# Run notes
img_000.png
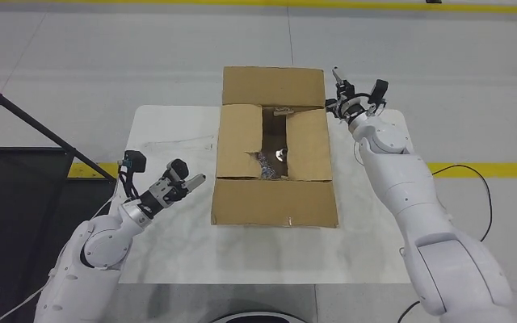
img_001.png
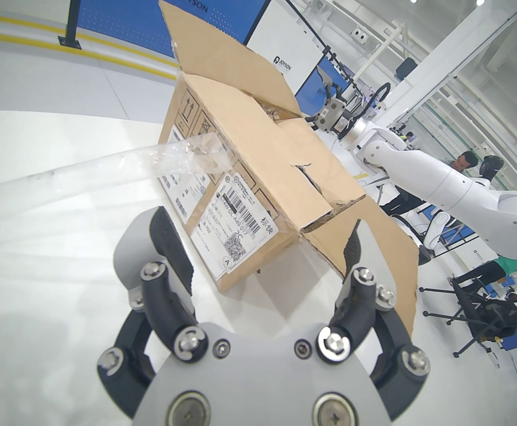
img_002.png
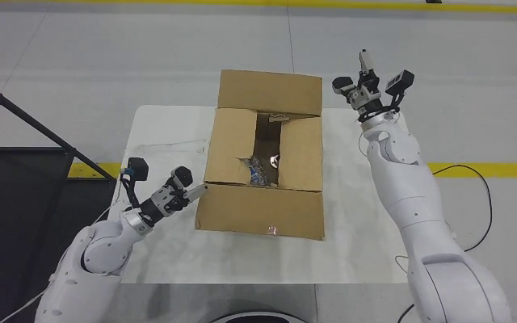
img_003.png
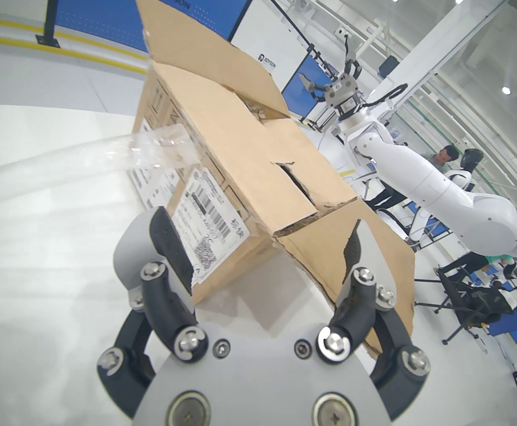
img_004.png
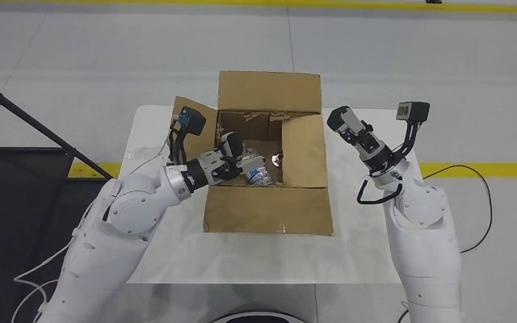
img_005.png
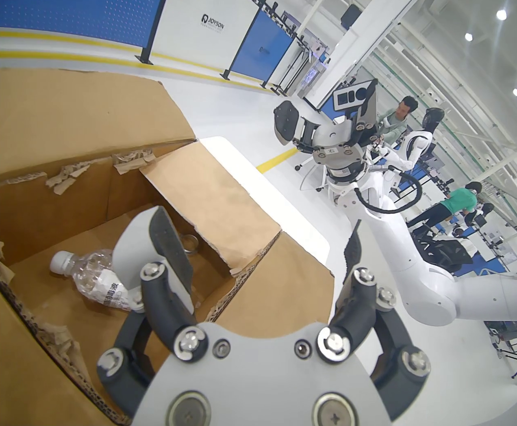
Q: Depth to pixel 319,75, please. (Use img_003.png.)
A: Around 3386 mm.
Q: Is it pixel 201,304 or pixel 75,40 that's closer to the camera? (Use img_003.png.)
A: I'd say pixel 201,304.
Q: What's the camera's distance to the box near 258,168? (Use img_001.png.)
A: Maybe 196 mm.
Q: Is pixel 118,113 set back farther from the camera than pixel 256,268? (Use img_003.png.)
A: Yep
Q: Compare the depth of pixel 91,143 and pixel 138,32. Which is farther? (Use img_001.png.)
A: That's pixel 138,32.
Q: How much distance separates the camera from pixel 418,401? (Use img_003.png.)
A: Somewhere near 1270 mm.
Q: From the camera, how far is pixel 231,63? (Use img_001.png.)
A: Roughly 294 mm from the viewpoint.
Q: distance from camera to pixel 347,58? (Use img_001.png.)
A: Estimated at 6687 mm.
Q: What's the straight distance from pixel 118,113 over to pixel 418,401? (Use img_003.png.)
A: Straight line: 2959 mm.
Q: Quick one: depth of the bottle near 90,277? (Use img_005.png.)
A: Close to 247 mm.
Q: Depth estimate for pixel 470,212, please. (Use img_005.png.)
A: Around 3219 mm.
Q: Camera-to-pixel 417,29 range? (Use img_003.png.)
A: Roughly 5481 mm from the viewpoint.
